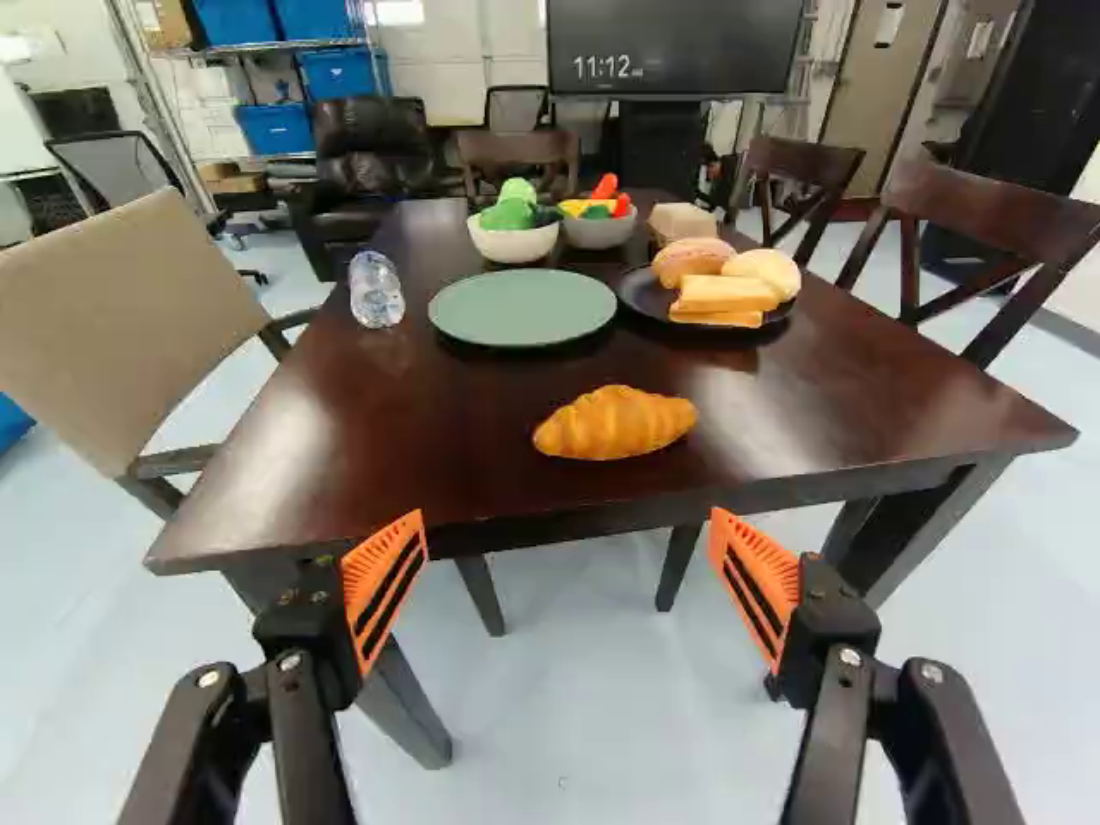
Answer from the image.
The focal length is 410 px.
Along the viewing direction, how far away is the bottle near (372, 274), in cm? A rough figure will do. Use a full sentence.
Measured from the camera, the bottle near (372, 274) is 55 cm away.
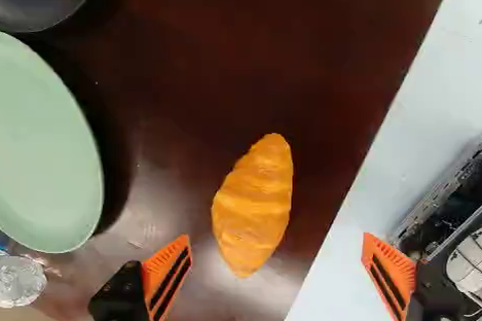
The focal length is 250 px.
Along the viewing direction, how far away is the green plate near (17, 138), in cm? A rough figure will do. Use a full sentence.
Measured from the camera, the green plate near (17, 138) is 28 cm away.
